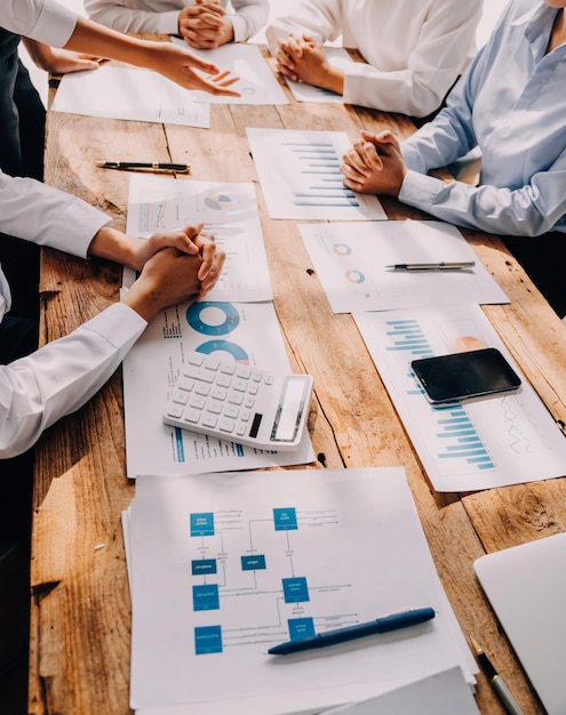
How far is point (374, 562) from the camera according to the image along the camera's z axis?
690 millimetres

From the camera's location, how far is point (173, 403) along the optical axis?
2.57 feet

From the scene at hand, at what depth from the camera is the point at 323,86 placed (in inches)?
60.6

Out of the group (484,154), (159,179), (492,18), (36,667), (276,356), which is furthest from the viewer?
(492,18)

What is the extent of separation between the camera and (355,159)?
1.23 m

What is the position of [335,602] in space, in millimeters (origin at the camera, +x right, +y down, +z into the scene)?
(58, 270, 651)

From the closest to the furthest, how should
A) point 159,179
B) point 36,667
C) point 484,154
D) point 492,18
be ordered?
point 36,667 → point 159,179 → point 484,154 → point 492,18

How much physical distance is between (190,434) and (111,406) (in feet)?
0.39

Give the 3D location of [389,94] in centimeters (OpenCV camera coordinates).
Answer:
(27, -67, 151)

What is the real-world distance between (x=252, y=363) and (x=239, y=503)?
0.76ft

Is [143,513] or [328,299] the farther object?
[328,299]

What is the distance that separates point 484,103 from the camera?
4.69ft

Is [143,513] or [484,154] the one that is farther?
[484,154]

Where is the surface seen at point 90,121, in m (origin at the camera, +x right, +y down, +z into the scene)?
(-0.41, -0.51, 1.28)

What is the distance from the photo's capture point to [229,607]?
2.07 ft

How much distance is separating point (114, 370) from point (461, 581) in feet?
1.74

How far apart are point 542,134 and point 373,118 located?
1.38ft

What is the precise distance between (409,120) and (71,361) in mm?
1161

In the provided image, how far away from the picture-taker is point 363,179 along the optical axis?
123 centimetres

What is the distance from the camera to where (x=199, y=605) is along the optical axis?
628 mm

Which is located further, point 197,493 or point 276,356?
point 276,356

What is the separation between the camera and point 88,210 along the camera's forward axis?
3.36 ft

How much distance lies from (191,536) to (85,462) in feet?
0.55
